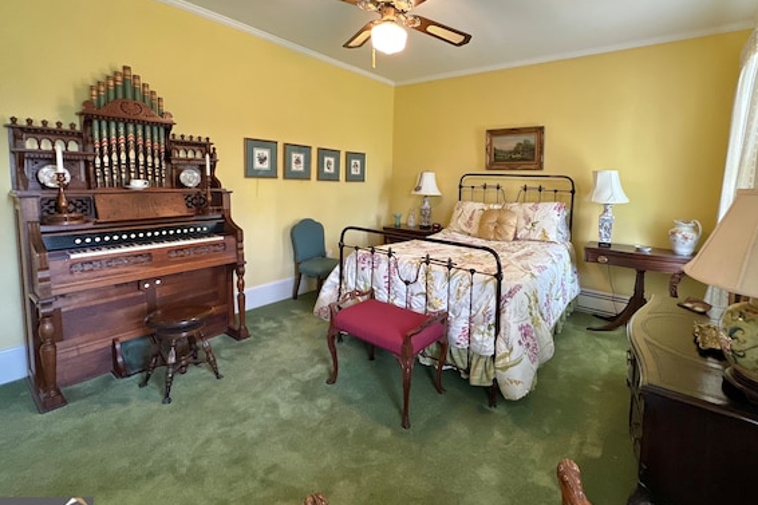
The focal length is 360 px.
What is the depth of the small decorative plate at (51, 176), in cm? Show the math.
Opposite edges: (36, 176), (70, 176)
True size ≈ 22.1 cm
Apparent size = 70 − 36 = 34 px
Distance from the camera = focal length × true size / apparent size = 360 × 22.1 / 34 = 234.0 cm
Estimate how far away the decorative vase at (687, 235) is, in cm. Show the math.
Opposite edges: (685, 220), (685, 256)
True size ≈ 30.7 cm
Apparent size = 256 − 220 = 36 px
Distance from the camera = focal length × true size / apparent size = 360 × 30.7 / 36 = 307.0 cm
